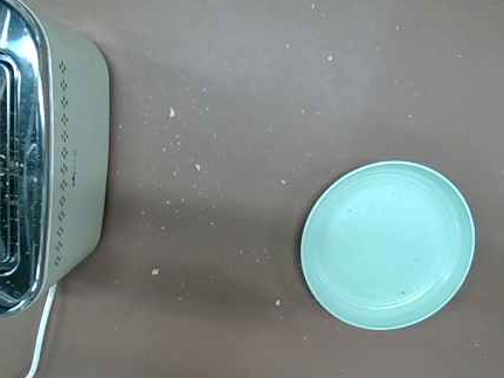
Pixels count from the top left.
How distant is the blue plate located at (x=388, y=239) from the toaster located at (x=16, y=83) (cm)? ~40.8 cm
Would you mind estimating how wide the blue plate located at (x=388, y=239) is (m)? ~0.199 m
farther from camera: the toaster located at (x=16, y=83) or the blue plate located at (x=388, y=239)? The blue plate
